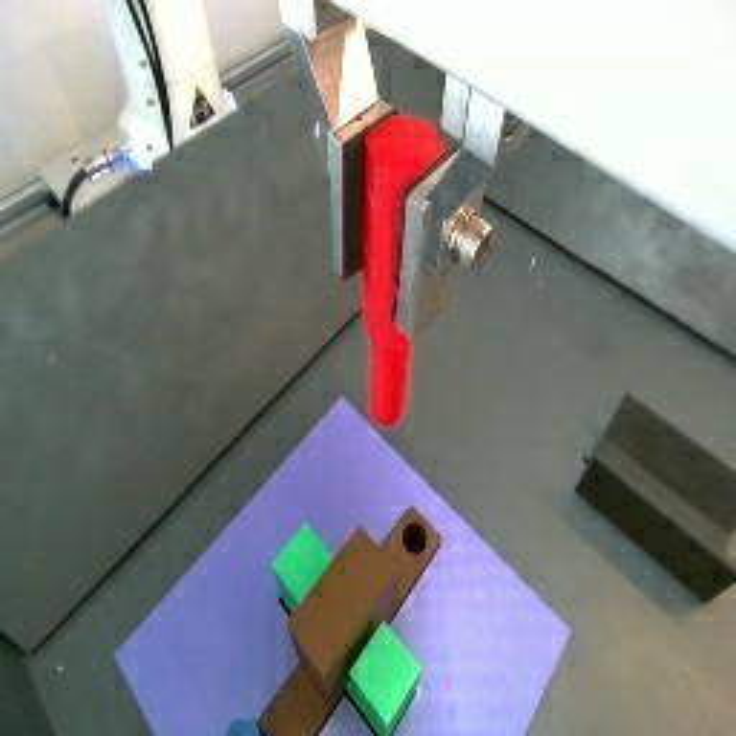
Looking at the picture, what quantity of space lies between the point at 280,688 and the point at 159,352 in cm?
24.5

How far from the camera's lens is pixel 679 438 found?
0.41 meters

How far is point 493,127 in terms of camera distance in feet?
0.31

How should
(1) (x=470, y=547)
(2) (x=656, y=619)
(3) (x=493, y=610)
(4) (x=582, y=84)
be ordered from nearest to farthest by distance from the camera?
1. (4) (x=582, y=84)
2. (3) (x=493, y=610)
3. (1) (x=470, y=547)
4. (2) (x=656, y=619)

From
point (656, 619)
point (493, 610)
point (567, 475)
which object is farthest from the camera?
point (567, 475)

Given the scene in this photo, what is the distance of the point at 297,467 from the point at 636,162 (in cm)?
34.1

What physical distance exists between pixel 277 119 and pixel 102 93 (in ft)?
1.52

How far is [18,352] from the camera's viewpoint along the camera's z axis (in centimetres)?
35.1

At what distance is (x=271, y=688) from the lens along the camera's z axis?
0.30m

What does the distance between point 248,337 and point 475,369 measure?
246 millimetres

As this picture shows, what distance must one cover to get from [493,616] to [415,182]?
10.79 inches

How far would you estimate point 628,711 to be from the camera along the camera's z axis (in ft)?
1.11

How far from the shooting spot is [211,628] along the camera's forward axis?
0.32 m

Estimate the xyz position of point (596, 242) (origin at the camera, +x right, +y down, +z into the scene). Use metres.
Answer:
(0.300, -0.122, 0.564)

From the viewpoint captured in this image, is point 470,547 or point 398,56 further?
point 398,56

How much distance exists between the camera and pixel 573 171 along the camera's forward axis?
56.9cm

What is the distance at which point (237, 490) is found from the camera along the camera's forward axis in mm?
431

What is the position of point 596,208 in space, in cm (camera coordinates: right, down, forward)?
(29.8, -15.3, 56.1)

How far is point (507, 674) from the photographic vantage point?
304 millimetres

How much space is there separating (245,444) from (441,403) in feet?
0.67

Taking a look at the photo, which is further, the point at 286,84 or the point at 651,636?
the point at 286,84

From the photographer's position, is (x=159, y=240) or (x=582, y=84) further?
(x=159, y=240)

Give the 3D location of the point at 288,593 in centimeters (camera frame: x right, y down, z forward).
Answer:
(-4.5, 10.7, 28.9)
